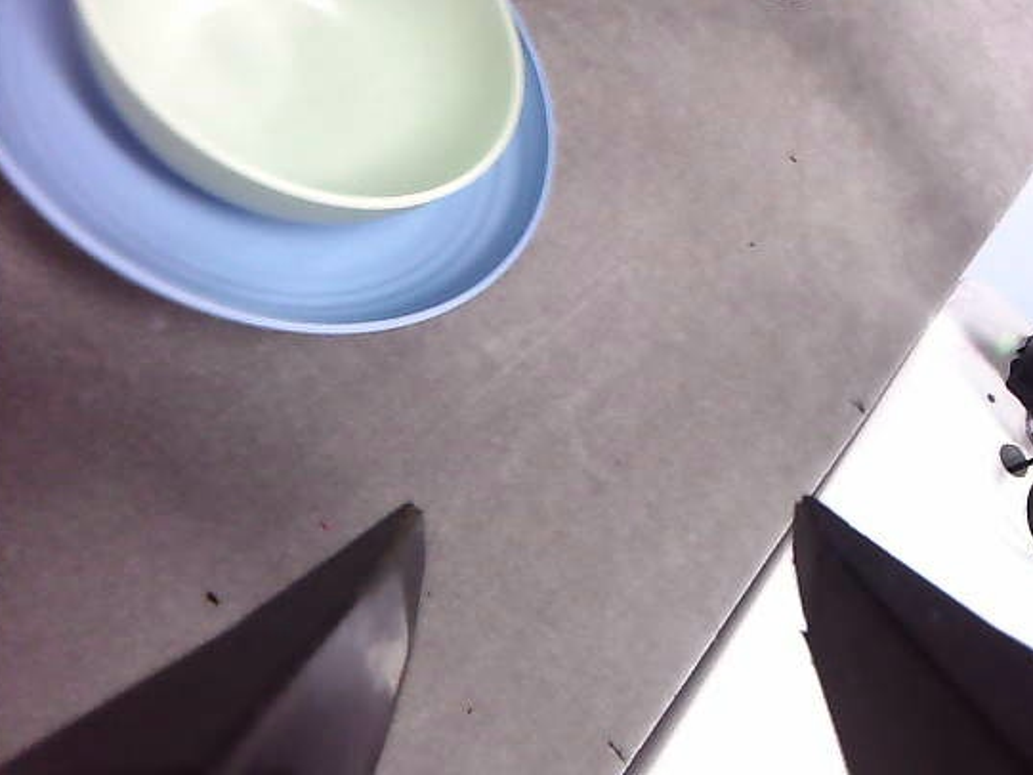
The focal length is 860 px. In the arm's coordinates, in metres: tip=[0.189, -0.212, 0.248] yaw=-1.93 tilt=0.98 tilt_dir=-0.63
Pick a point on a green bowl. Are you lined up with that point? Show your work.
Green bowl: at (291, 33)
Where the gripper would land if it went straight down: (375, 734)
Error right in the picture: about -0.077 m
Error up in the picture: about 0.235 m
Picture right, in the arm's axes = (cos(yaw), sin(yaw)) = (cos(-1.93), sin(-1.93)) = (-0.352, -0.936)
Picture up, in the arm's axes = (-sin(yaw), cos(yaw)) = (0.936, -0.352)
Move = error right * picture right + error up * picture up = -0.077 * (-0.352, -0.936) + 0.235 * (0.936, -0.352) = (0.247, -0.011) m
Target = tip + move = (0.189, -0.212) + (0.247, -0.011) = (0.436, -0.223) m
Length of the move = sqrt(0.247^2 + (-0.011)^2) = 0.247 m
Lined up (within 0.02 m)? 0.247 >= 0.02, so no
